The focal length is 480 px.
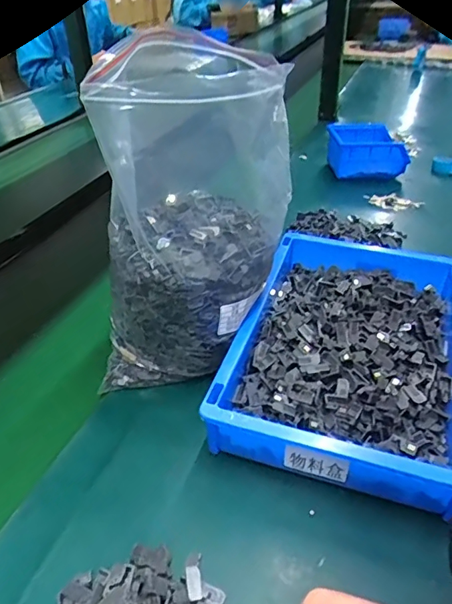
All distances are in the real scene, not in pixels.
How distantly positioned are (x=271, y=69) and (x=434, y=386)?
0.317 meters

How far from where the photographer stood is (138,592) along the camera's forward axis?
32.2 centimetres

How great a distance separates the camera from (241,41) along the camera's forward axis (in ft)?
8.341

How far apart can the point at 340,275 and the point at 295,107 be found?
0.904 meters

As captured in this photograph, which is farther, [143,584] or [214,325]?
[214,325]

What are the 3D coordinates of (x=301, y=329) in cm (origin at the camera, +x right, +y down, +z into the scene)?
(7.6, 2.8, 48.0)

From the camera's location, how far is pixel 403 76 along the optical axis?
1740 mm

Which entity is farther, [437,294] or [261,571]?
[437,294]

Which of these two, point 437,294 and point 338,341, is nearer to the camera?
point 338,341

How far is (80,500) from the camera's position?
0.383 meters

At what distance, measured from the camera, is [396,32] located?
2301mm

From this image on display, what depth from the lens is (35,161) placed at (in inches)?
37.69

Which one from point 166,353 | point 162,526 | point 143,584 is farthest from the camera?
point 166,353

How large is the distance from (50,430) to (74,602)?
17.5cm

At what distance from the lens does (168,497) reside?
0.385m

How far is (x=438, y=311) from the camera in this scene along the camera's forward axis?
1.705ft

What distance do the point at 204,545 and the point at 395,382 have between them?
21.6 centimetres

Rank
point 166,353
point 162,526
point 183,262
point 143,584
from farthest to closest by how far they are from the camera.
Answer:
point 166,353
point 183,262
point 162,526
point 143,584

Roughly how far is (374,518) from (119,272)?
294 mm

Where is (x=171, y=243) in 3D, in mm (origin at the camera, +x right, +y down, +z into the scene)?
(-50, -53, 435)

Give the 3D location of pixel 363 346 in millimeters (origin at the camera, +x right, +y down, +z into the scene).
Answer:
(134, 43, 465)

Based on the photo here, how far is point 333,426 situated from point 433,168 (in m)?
0.713

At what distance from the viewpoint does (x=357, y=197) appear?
2.905ft
